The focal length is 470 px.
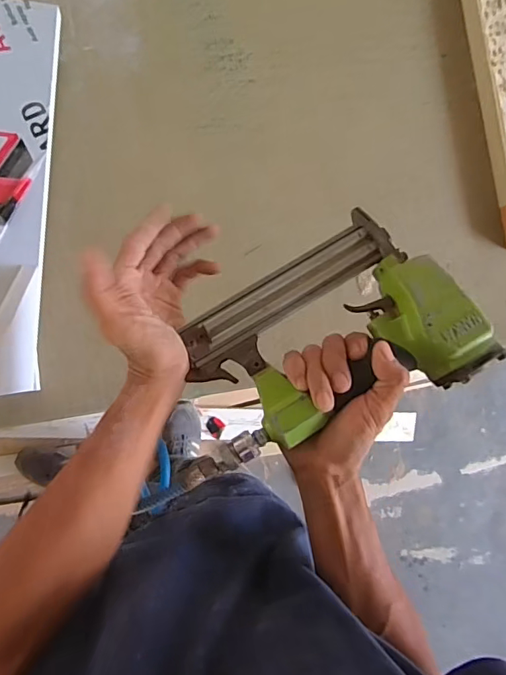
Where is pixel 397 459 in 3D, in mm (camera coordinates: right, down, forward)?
(451, 383, 1496)

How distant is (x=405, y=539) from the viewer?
1469 millimetres

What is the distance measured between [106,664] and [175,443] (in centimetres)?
96.2

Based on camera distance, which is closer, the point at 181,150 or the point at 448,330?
the point at 448,330

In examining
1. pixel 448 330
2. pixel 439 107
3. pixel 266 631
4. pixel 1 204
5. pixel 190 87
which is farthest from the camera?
pixel 439 107

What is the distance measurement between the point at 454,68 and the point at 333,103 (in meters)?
0.210

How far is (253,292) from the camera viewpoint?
0.411 metres

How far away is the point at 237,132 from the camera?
0.688 m

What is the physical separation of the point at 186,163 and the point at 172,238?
299 mm

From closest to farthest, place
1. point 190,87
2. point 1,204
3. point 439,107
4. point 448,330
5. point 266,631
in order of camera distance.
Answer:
point 266,631 < point 448,330 < point 1,204 < point 190,87 < point 439,107

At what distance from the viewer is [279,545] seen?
1.491 feet

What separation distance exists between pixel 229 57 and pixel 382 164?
0.268 metres

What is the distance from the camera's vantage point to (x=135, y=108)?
65.0cm

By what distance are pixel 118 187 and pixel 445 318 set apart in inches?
18.47

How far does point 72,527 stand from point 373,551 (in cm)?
24.8

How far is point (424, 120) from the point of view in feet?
2.362

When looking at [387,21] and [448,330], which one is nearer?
[448,330]

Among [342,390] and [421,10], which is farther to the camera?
[421,10]

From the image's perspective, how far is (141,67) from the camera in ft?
2.139

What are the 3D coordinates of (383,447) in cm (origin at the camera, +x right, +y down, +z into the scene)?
(40.5, 34.4, 147.9)

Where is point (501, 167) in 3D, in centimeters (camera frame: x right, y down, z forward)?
(37.3, -25.6, 73.3)

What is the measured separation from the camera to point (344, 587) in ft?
1.304

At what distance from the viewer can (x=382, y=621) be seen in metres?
0.389
